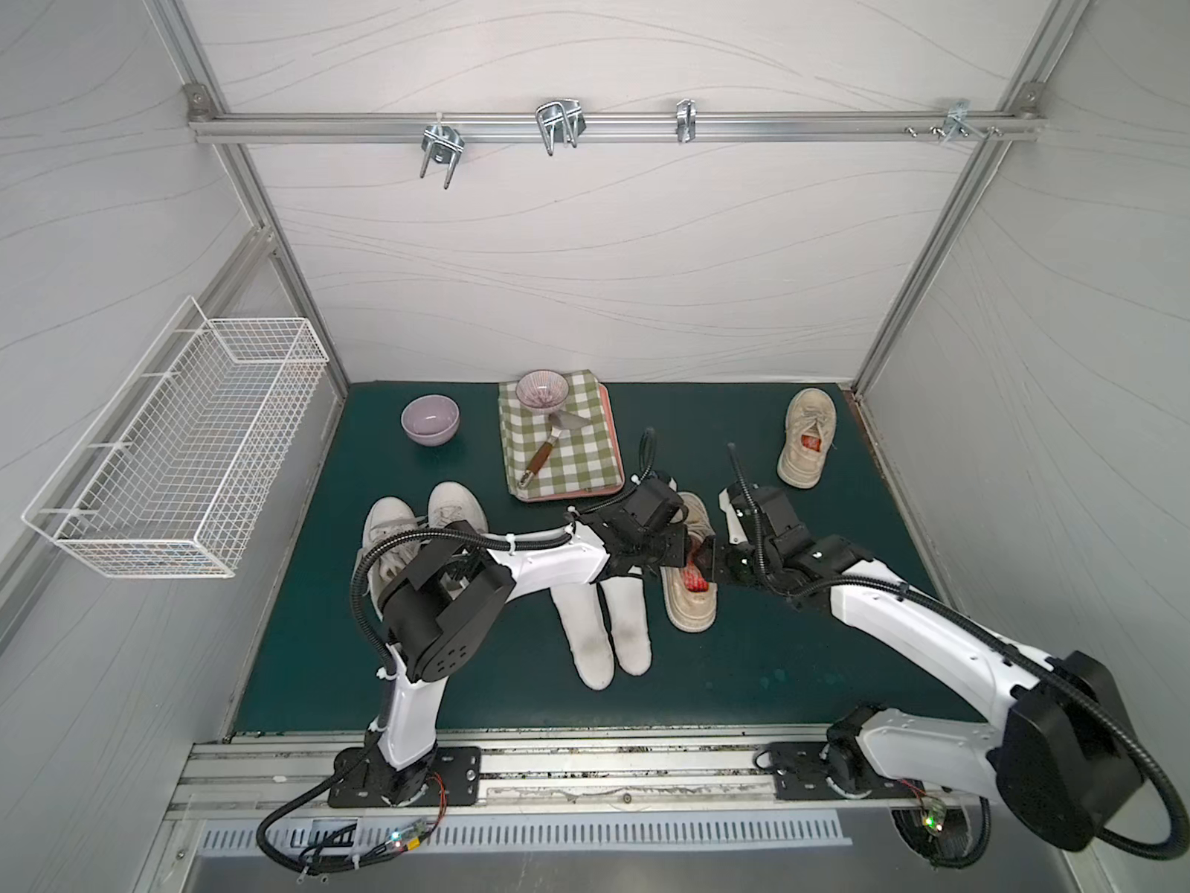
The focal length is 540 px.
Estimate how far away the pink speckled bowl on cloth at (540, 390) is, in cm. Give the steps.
Real span ≈ 11.9 cm
Endpoints: (513, 390), (568, 390)
Apparent span = 568 − 513 = 55 px
Distance = focal length × real span ÷ apparent span = 540 × 11.9 ÷ 55 = 116.8 cm
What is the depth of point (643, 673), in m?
0.835
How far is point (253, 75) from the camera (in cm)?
79.3
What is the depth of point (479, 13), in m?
0.738
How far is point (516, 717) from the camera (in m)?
0.810
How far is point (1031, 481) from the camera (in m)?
0.805
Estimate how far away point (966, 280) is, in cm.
94.1
